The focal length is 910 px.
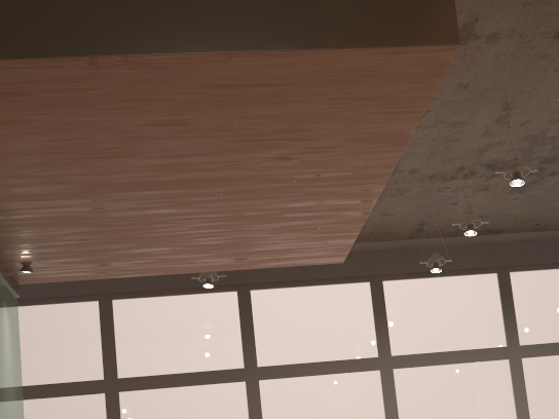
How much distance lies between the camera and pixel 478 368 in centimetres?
680

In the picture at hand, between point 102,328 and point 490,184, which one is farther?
point 102,328

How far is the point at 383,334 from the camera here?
22.4ft

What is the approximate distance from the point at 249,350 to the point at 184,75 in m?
4.30

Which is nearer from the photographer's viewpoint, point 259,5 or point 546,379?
point 259,5

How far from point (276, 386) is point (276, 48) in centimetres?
443

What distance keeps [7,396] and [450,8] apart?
8.16 ft

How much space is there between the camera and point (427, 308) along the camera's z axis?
6917mm

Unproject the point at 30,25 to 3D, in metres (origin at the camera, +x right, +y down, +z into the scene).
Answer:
(-0.64, -0.46, 2.50)

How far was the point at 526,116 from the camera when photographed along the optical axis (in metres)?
5.06

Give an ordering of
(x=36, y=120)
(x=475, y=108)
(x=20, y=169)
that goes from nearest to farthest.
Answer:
(x=36, y=120)
(x=20, y=169)
(x=475, y=108)

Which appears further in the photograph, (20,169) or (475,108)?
(475,108)

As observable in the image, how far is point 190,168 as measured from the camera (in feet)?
10.7

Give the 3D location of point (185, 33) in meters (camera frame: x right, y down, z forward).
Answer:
(-0.25, -0.46, 2.53)

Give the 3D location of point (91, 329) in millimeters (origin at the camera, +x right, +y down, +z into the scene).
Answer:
(-1372, 871, 6652)

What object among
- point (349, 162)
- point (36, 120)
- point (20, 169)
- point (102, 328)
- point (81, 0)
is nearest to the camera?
point (81, 0)

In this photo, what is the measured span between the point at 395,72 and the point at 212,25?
545 millimetres

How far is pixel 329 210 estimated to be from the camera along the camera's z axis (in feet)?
12.5

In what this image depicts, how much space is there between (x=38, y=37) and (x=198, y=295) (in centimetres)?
445

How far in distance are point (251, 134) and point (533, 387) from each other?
4.56m

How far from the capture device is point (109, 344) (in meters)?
6.62

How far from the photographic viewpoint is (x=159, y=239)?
3.98 metres

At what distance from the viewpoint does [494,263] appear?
23.1 ft
